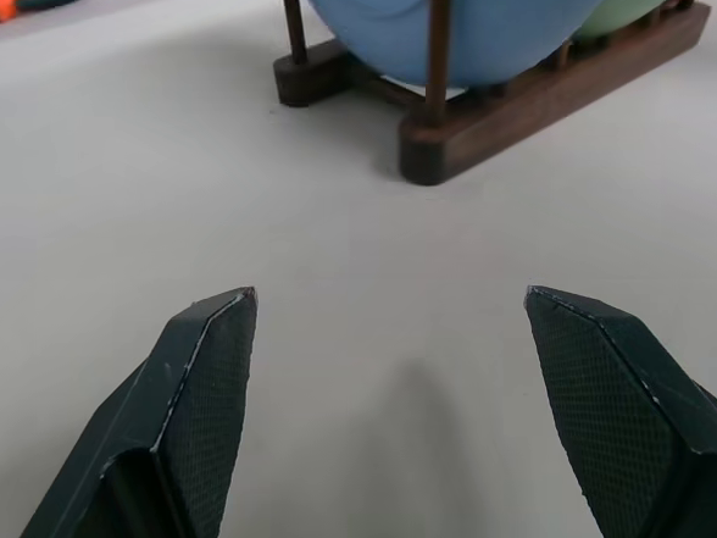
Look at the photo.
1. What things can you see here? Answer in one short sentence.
A dark wooden rack holding a blue item and a green item, two black gripper fingers, a pale tabletop, and part of an orange and dark object.
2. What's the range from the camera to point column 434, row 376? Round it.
5 inches
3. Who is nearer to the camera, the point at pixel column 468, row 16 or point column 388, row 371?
point column 388, row 371
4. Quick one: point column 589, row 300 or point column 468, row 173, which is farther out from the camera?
point column 468, row 173
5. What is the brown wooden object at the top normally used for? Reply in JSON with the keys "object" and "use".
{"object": "wooden rack", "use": "holding dishes upright"}
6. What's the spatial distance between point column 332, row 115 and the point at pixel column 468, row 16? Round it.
4 inches
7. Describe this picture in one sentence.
A gripper's two open black fingers are over a bare, pale surface, with a brown wooden rack holding blue and green dishware behind them and a bit of an orange and dark object in the top left corner.
